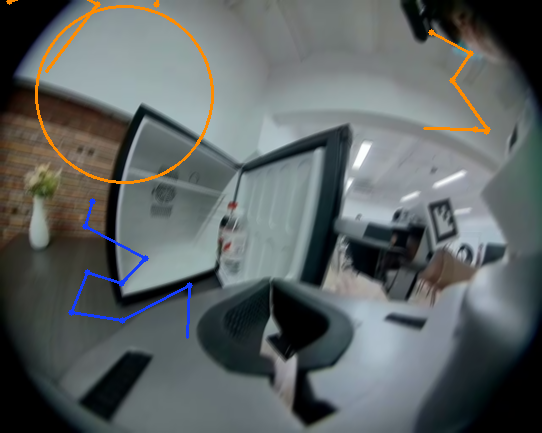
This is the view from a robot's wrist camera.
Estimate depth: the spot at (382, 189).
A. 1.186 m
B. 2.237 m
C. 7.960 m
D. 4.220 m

D. 4.220 m

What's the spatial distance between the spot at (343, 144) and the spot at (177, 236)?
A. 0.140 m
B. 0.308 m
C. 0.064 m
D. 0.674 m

D. 0.674 m

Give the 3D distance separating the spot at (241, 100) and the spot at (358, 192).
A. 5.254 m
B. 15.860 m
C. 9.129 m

A. 5.254 m

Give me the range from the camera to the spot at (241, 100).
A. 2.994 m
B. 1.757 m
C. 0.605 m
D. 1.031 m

D. 1.031 m

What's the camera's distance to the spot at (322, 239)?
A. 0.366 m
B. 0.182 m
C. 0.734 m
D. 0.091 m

B. 0.182 m

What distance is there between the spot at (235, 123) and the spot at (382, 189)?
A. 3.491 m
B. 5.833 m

B. 5.833 m

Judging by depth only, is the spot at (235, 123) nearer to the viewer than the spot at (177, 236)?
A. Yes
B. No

B. No

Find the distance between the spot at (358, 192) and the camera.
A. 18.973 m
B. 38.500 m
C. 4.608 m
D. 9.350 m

C. 4.608 m

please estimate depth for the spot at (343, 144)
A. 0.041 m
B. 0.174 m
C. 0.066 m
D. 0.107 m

B. 0.174 m

